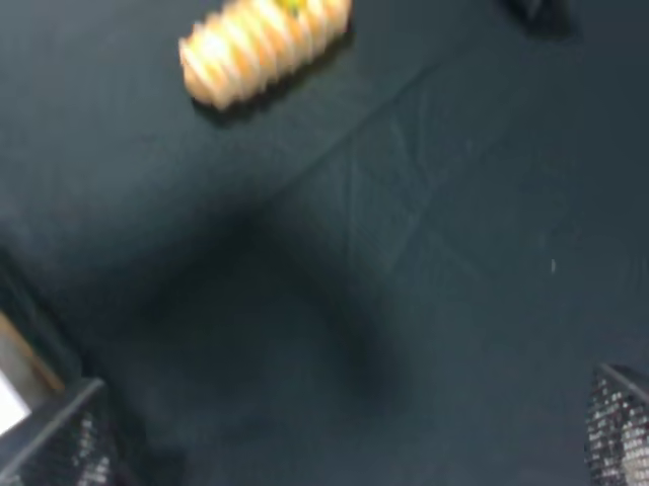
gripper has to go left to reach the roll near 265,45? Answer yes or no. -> Yes
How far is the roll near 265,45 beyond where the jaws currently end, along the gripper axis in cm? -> 37.8 cm
